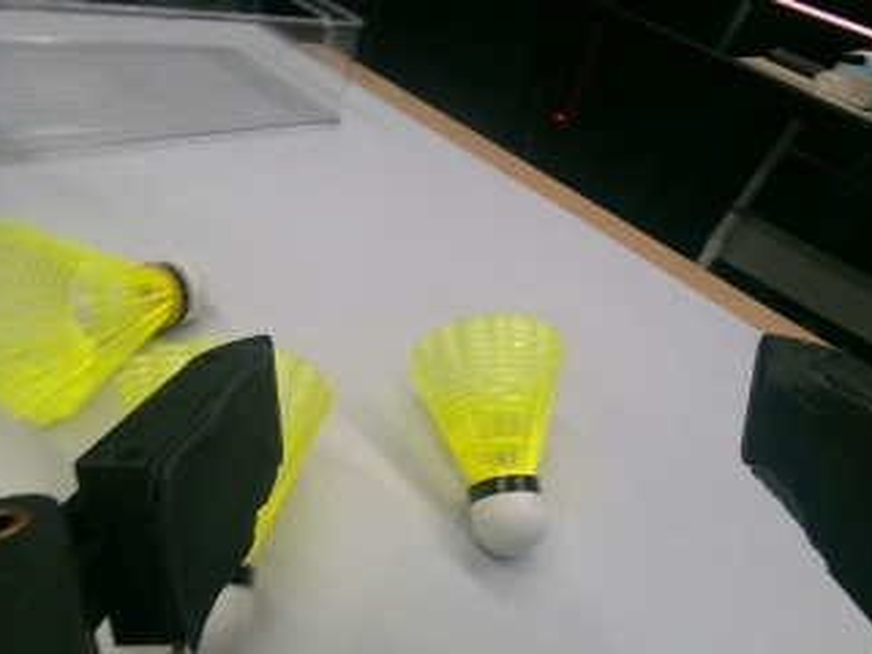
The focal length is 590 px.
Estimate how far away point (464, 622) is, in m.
0.188
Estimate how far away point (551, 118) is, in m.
1.996
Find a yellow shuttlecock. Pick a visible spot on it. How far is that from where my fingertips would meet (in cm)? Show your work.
Where the fingertips would meet: pixel (506, 361), depth: about 11.2 cm
Yellow shuttlecock: pixel (486, 361), depth: about 21.9 cm
Ahead = object depth - fingertip depth = 21.9 - 11.2 = 10.7 cm
Right of the fingertips: about 0.1 cm
Down from the fingertips: about 0.6 cm
Distance = sqrt(ahead^2 + right^2 + down^2) = sqrt(10.7^2 + 0.1^2 + 0.6^2) = 10.7 cm
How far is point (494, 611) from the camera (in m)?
0.195
